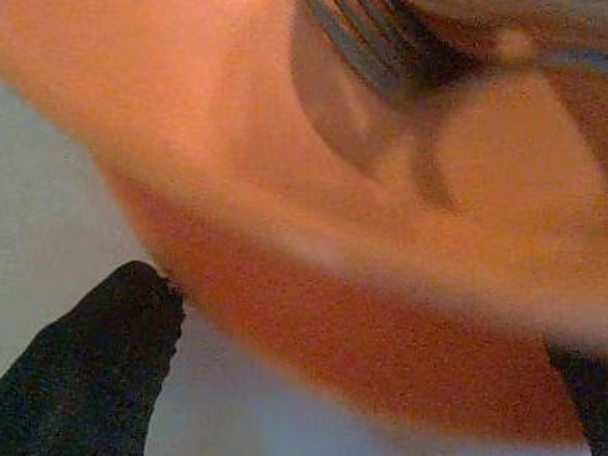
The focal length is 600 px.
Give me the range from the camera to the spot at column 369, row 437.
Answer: 0.099 m
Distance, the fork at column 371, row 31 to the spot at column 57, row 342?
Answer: 0.092 m
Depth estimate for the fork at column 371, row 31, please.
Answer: 0.129 m
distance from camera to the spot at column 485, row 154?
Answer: 0.120 m
